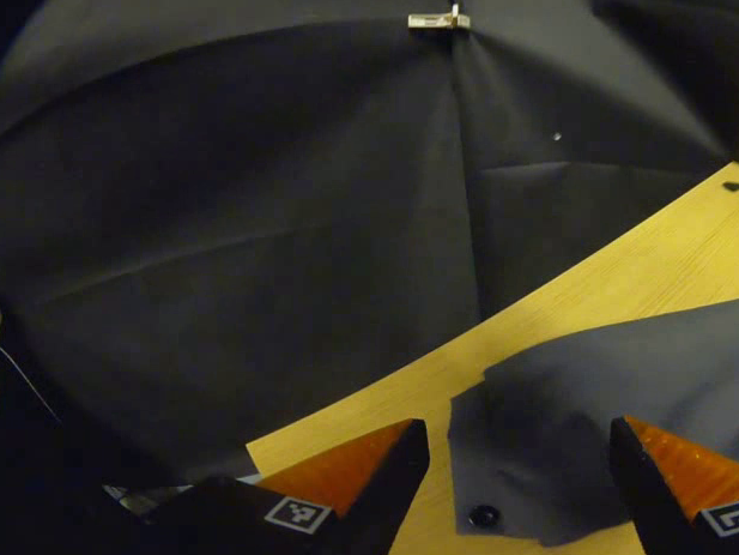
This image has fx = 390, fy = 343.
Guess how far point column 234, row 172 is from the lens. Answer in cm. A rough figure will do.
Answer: About 49 centimeters from the camera.
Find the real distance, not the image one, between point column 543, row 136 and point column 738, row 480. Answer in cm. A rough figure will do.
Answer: Close to 57 centimeters.
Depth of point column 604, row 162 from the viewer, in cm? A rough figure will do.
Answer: 48 centimeters, roughly.
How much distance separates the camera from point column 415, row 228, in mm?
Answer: 593 millimeters or so.
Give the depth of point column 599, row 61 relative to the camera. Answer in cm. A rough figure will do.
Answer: I'd estimate 40 centimeters.
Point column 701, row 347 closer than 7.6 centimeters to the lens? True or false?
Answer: False.
